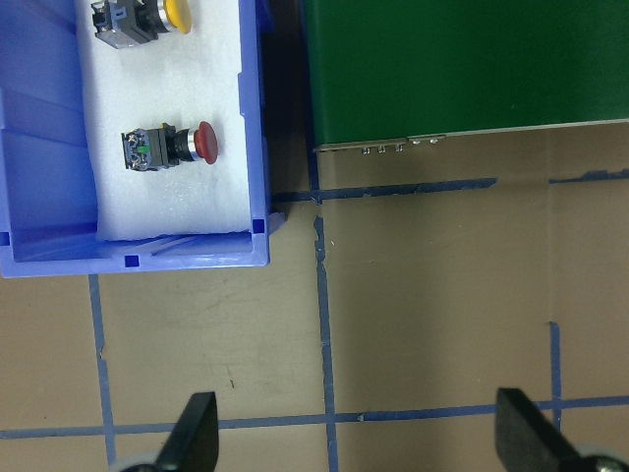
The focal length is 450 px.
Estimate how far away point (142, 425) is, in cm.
49.5
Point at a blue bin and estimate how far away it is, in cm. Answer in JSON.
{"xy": [49, 210], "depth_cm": 39.3}
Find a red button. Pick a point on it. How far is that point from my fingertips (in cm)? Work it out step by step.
Where the fingertips would meet: at (352, 401), depth ≈ 16.0 cm
Red button: at (206, 145), depth ≈ 41.5 cm
Forward = object depth − fingertip depth = 41.5 − 16.0 = 25.5 cm
Right of the fingertips ≈ -11.4 cm
Down from the fingertips ≈ -14.1 cm
Total distance = √(forward² + right² + down²) = √(25.5² + (-11.4)² + (-14.1)²) = 31.3 cm
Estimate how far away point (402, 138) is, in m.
0.40
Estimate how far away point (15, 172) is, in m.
0.35
